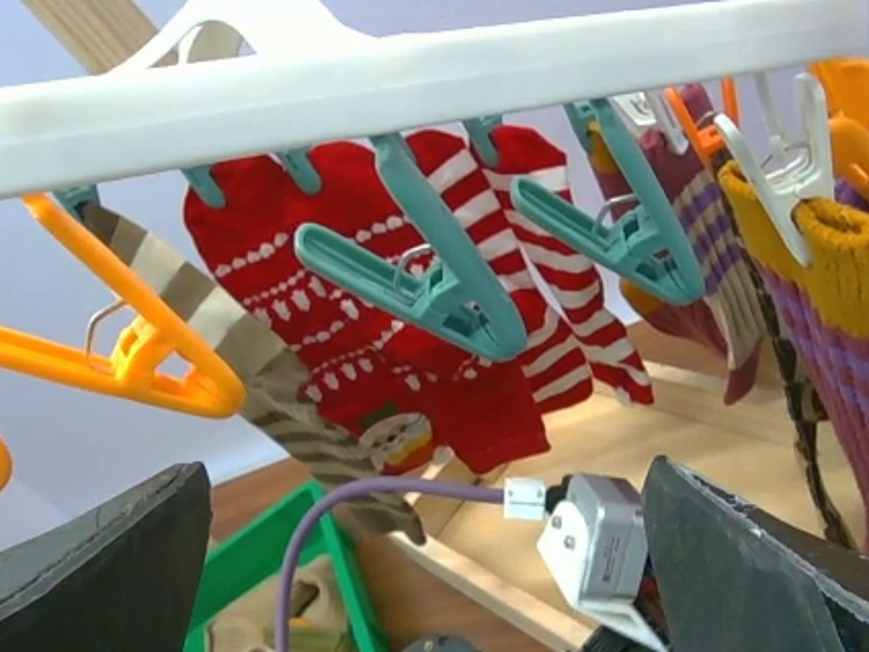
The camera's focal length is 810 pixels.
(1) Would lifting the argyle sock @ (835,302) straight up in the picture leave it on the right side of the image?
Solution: yes
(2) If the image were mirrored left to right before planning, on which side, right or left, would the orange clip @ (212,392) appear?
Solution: right
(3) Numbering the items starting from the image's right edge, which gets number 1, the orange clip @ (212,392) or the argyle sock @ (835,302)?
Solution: the argyle sock
